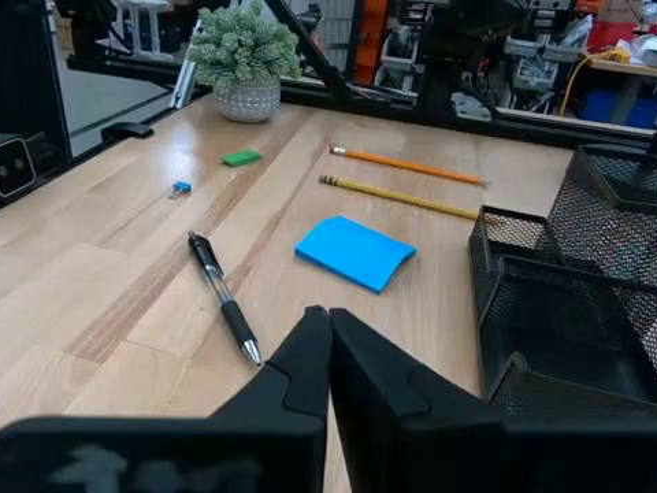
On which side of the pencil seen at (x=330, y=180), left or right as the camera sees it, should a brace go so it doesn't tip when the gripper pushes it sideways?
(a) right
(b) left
a
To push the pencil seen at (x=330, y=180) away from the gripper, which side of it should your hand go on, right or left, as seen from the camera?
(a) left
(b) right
a
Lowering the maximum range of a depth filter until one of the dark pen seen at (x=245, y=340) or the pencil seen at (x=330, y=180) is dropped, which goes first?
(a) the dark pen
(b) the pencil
b
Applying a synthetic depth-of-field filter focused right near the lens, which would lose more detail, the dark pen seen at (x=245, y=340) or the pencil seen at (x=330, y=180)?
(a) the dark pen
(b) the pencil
b
